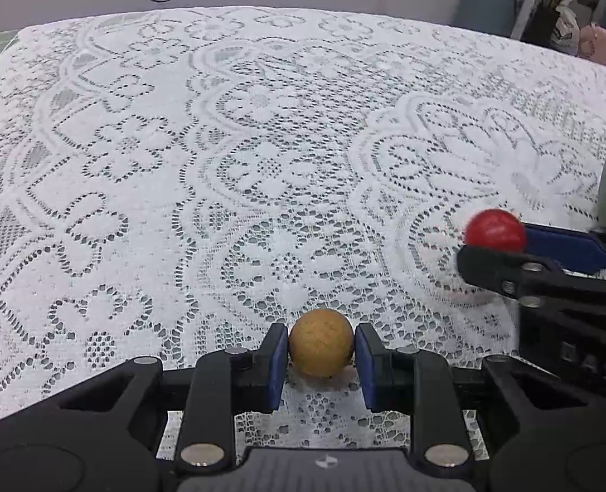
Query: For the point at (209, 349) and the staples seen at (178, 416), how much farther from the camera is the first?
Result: Not visible
Query: Checking: how far is the point at (299, 123) from the small tan round fruit seen at (321, 349)?
Result: 18.4 centimeters
Query: camera to the point at (440, 248) distance pls
Result: 22.4 centimeters
